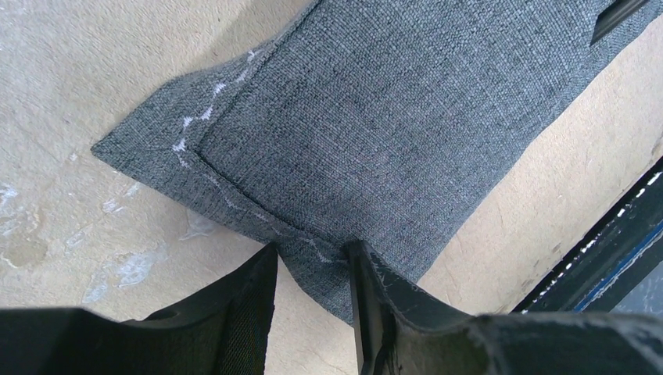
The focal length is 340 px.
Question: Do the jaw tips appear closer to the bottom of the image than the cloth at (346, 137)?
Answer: yes

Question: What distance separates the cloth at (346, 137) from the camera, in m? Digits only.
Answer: 0.134

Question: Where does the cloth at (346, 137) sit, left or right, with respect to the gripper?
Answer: right

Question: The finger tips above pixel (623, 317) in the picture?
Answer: yes

